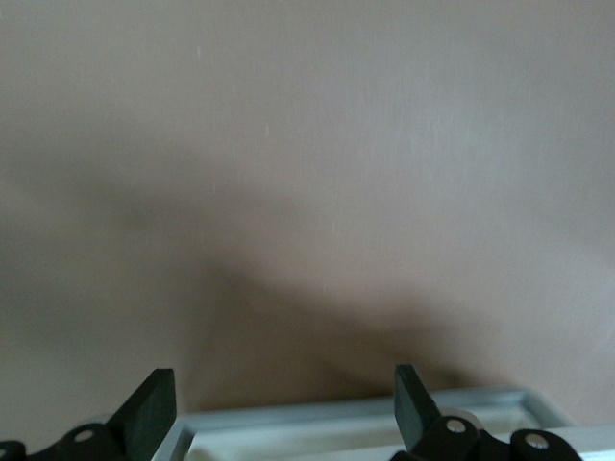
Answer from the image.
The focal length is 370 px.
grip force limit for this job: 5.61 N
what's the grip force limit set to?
5.61 N

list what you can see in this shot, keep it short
black gripper fingers, pale tray-like object, plain greyish-beige surface

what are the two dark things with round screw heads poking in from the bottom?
the gripper's fingers

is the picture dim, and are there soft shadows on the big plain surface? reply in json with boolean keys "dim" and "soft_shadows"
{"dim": true, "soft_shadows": true}

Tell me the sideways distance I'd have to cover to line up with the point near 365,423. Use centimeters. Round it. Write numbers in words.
five centimetres to the right

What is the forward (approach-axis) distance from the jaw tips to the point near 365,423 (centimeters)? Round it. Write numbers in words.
ten centimetres

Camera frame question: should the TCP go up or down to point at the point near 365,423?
down

